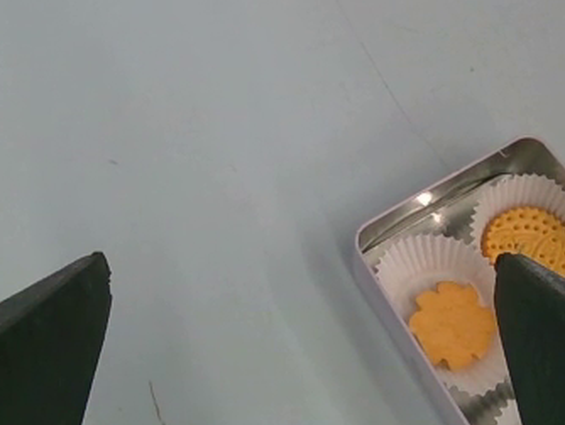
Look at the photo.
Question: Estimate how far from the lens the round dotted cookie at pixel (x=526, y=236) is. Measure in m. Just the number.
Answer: 0.347

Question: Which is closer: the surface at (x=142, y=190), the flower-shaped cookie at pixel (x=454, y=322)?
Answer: flower-shaped cookie at pixel (x=454, y=322)

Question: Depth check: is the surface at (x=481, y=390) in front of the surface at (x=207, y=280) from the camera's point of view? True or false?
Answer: True

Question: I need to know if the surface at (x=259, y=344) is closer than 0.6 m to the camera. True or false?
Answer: True

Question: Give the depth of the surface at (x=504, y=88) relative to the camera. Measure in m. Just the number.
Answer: 0.399

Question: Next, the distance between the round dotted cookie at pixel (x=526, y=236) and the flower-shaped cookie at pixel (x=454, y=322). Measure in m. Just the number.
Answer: 0.062

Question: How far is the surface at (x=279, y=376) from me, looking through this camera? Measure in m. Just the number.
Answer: 0.348

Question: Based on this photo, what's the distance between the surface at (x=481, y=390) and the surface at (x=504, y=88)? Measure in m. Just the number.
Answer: 0.185

